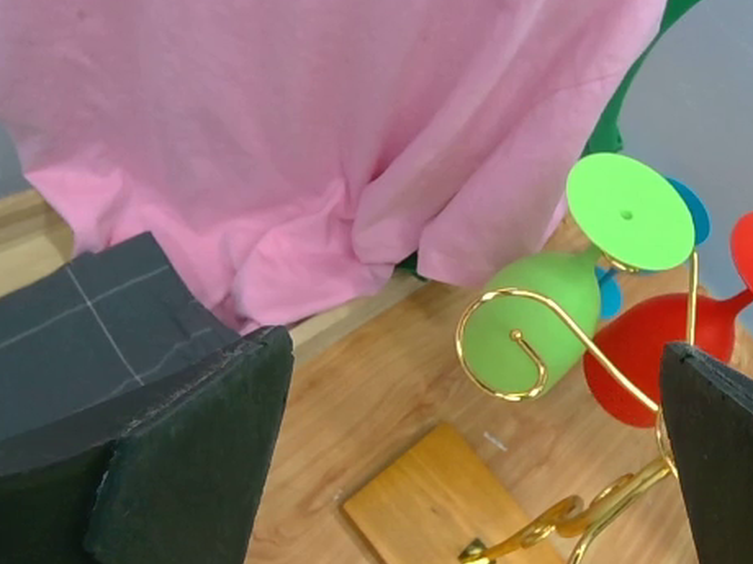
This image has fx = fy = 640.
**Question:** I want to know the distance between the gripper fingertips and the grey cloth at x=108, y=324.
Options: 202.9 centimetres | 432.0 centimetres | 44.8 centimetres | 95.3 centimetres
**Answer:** 44.8 centimetres

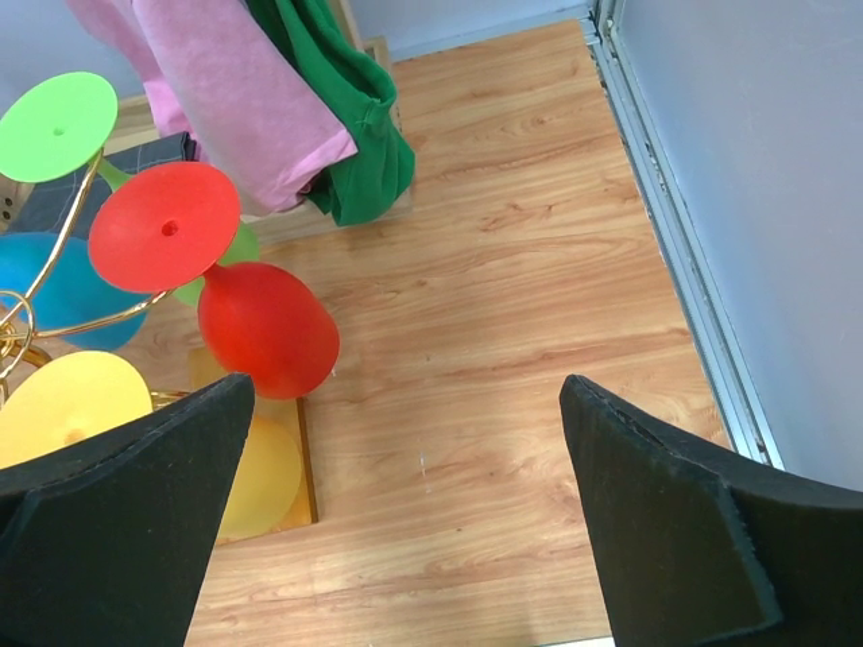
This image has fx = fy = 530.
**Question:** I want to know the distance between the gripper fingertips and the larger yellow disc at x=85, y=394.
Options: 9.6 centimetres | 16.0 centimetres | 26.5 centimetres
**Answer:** 16.0 centimetres

